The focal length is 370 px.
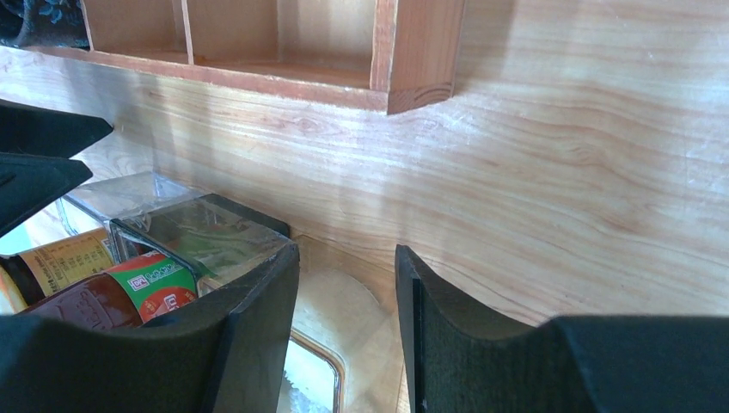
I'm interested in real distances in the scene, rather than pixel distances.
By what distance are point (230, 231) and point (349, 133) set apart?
0.302ft

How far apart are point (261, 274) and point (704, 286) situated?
0.440ft

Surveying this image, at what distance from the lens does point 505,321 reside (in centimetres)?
7.4

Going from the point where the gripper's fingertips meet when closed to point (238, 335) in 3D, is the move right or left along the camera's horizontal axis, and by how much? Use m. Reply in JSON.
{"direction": "left", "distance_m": 0.019}

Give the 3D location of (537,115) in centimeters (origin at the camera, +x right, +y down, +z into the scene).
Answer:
(5.9, -3.0, 12.3)

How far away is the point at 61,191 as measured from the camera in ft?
0.74

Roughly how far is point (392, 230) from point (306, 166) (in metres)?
0.06

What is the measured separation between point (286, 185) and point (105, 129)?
0.20 m

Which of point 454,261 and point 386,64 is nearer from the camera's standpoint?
point 386,64

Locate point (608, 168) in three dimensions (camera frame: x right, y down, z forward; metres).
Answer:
(0.079, -0.011, 0.117)

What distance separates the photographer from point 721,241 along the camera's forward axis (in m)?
0.11

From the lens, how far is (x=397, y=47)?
95mm

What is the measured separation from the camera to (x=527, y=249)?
14.0 centimetres

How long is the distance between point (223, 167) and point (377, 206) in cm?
11.6

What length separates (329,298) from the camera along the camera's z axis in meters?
0.17

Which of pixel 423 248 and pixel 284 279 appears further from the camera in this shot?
pixel 423 248

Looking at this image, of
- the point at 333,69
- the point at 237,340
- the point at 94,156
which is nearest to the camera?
the point at 237,340

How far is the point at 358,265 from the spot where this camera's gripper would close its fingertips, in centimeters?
4.7

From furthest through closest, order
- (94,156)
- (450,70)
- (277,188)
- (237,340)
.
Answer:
(94,156)
(277,188)
(450,70)
(237,340)

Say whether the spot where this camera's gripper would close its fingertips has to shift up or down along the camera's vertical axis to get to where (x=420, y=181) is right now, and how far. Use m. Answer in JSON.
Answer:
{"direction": "up", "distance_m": 0.029}

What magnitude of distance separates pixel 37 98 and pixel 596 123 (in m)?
0.50

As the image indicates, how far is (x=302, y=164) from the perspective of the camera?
194 millimetres

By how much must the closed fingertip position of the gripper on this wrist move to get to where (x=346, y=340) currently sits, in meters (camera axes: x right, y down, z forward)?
(0.000, 0.036, 0.002)

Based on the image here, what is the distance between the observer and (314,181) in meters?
0.19

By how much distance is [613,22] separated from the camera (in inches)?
4.12

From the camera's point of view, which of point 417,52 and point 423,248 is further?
point 423,248

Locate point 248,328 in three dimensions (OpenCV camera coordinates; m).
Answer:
(-0.025, 0.027, 0.081)
